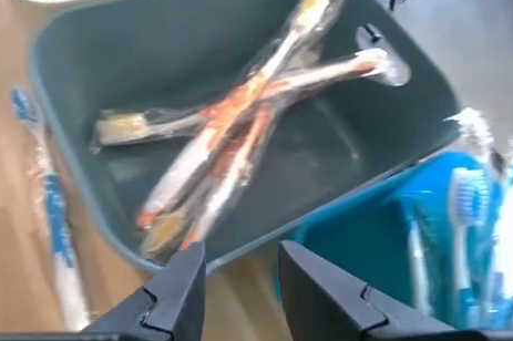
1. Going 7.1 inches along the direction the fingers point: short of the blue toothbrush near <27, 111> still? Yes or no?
no
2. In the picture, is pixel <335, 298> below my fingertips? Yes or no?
yes
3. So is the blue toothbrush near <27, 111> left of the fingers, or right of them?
left
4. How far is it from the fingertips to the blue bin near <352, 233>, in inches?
5.8 inches
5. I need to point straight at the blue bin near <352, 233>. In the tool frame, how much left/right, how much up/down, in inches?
right 3.1 inches, down 2.0 inches
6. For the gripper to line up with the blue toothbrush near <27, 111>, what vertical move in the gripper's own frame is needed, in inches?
up 1.0 inches
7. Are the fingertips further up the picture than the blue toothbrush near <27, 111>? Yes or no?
no
